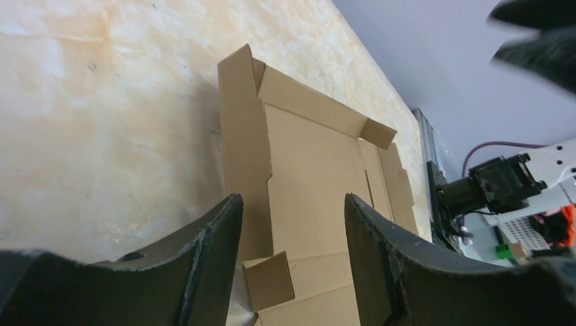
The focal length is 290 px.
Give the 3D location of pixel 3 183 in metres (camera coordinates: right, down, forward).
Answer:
(-0.120, 0.008, 0.120)

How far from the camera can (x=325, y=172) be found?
0.962 feet

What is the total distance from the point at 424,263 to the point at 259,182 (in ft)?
0.35

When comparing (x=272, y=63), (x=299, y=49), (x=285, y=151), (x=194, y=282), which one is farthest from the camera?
(x=299, y=49)

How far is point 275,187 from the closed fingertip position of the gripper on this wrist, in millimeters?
85

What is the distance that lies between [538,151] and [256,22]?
460mm

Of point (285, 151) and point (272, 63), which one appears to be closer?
point (285, 151)

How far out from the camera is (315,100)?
11.38 inches

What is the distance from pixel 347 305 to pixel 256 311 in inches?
3.92

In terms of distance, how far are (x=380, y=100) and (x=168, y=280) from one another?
1.814 ft

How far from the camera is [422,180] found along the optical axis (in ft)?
1.81

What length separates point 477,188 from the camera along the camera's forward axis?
1.641 ft

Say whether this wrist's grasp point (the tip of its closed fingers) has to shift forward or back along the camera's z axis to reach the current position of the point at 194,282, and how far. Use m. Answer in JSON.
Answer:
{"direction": "back", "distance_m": 0.072}

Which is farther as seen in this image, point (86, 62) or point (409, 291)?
point (86, 62)

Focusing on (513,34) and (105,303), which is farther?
(513,34)

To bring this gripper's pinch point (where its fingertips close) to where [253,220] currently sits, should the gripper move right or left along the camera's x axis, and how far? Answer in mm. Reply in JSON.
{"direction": "left", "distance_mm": 21}

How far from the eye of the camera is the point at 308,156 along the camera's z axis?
0.28 metres

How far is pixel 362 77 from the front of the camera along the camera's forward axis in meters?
0.54

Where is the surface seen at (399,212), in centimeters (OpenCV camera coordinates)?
(13.7, 6.3, 37.6)

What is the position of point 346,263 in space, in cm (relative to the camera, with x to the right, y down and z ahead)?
(4.8, 9.1, 26.6)

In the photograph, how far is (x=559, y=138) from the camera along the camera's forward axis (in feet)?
2.41

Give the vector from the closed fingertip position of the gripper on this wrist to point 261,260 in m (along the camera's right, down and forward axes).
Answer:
(-0.019, 0.040, 0.028)

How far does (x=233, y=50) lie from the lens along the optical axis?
277mm

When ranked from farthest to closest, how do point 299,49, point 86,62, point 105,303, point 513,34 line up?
point 513,34 → point 299,49 → point 86,62 → point 105,303

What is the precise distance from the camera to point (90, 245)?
13.3cm

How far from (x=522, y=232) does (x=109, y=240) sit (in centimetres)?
89.2
